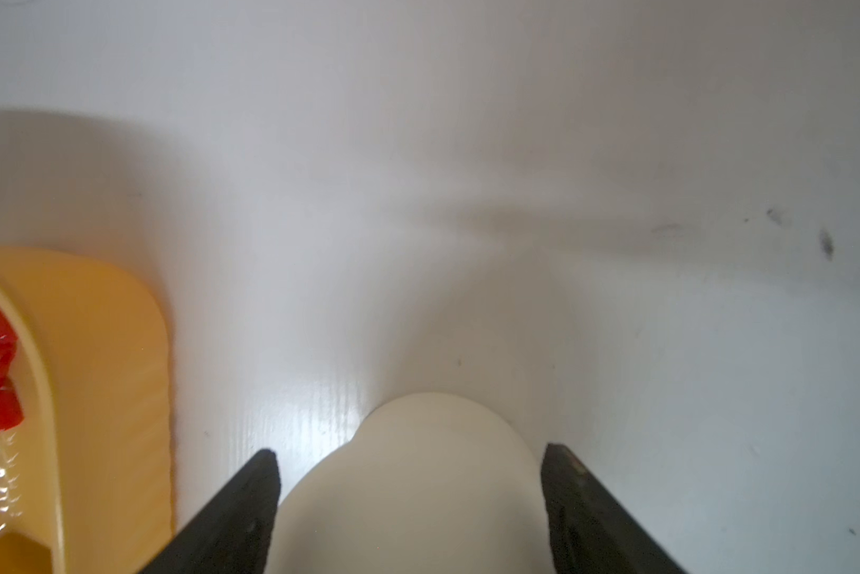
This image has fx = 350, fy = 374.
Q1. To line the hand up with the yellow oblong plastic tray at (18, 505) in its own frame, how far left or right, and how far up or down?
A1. Shift 26.0 cm left and 15.0 cm down.

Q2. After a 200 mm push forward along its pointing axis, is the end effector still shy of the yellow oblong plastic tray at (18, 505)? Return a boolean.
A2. false

